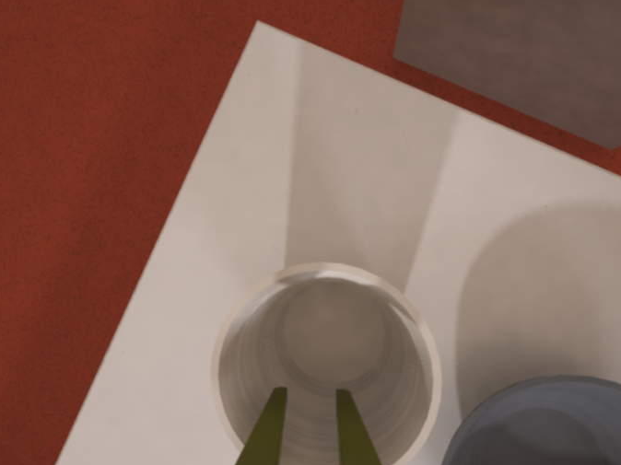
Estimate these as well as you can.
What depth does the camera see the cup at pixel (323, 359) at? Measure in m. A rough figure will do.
About 0.23 meters.
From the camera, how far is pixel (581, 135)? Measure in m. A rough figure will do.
Roughly 1.06 meters from the viewpoint.
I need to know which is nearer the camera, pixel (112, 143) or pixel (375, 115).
That's pixel (375, 115).
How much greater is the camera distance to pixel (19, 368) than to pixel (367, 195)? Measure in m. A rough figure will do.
That's about 0.99 meters.
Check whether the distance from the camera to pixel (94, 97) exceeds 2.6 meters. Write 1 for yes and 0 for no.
0
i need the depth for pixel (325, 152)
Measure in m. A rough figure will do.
Approximately 0.24 meters.
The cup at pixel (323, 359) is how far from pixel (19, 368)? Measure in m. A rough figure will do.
About 1.33 meters, straight-line.
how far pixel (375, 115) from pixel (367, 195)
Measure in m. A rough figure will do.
Around 0.04 meters, point to point.
